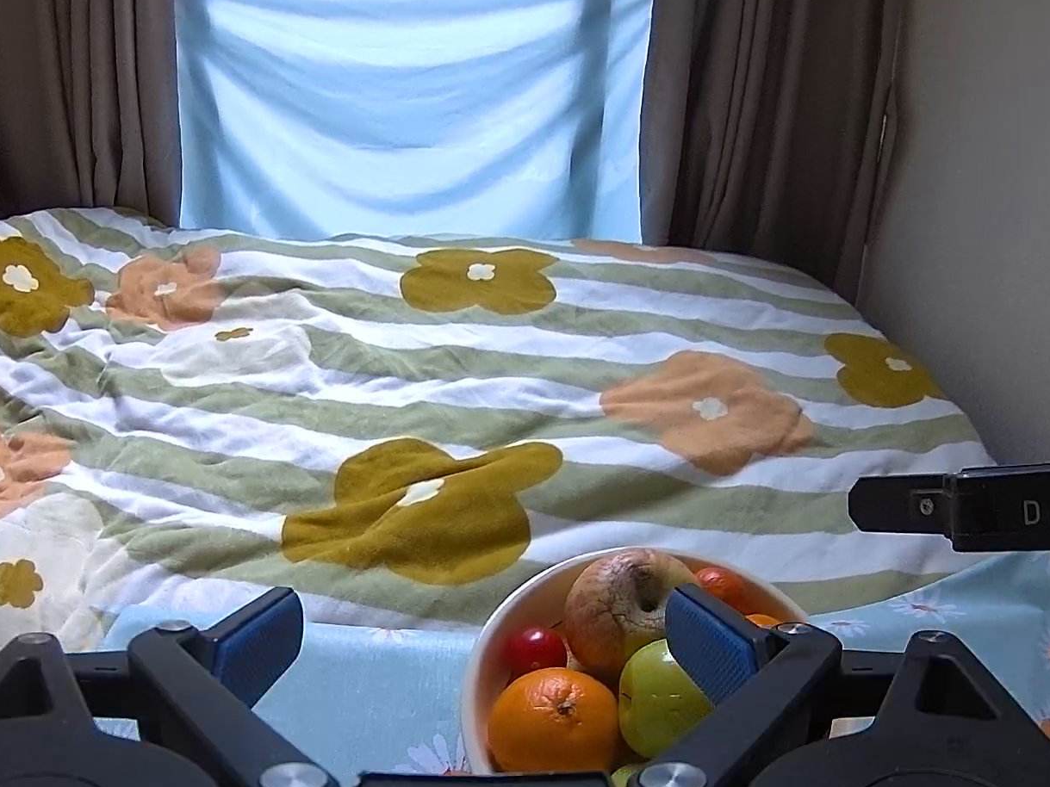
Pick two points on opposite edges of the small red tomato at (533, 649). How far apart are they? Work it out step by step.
Real size ~ 3.1 cm
Endpoints: (503, 658), (563, 642)
Size in the image = sqrt((563 - 503)**2 + (658 - 642)**2) = 62 px
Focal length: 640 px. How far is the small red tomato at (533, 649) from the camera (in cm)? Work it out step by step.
Depth = focal length * real size / size in the image = 640 * 3.1 / 62 = 32.0 cm
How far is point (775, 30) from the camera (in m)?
1.05
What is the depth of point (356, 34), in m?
1.21
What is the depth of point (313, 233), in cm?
148.6
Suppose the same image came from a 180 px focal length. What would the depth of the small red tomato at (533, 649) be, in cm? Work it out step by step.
Depth = focal length * real size / size in the image = 180 * 3.1 / 62 = 9.0 cm
